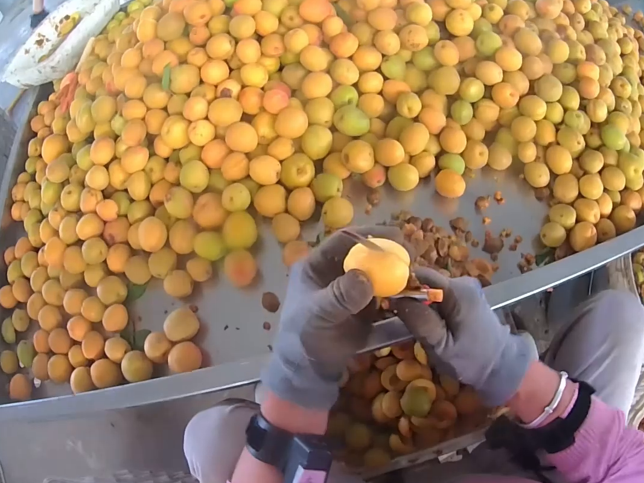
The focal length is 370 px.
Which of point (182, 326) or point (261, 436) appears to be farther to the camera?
point (182, 326)

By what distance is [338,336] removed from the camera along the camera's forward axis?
277mm

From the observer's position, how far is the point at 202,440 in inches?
13.12

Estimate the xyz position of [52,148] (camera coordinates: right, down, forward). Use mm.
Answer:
(-509, -184, 550)

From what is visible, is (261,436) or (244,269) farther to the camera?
(244,269)

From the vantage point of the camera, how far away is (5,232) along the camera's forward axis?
1.716ft

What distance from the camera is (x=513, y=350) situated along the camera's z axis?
27.5 cm

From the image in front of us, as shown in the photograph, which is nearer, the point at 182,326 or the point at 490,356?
the point at 490,356

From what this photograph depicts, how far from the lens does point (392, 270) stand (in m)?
0.251

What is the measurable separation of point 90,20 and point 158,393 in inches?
34.24

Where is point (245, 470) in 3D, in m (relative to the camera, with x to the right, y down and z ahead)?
(-0.070, 0.204, 0.281)

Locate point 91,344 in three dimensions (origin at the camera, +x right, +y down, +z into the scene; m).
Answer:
(-0.318, 0.136, 0.423)

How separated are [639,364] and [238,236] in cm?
55.6

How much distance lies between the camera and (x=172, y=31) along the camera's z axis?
1.522ft

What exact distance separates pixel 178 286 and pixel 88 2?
0.999 metres

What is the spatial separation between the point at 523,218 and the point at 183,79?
537mm

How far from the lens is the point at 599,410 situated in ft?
0.822

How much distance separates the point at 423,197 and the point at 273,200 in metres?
0.210

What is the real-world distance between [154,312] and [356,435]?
36.2 centimetres

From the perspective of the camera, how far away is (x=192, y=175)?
48.1 centimetres

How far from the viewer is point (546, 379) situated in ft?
0.866
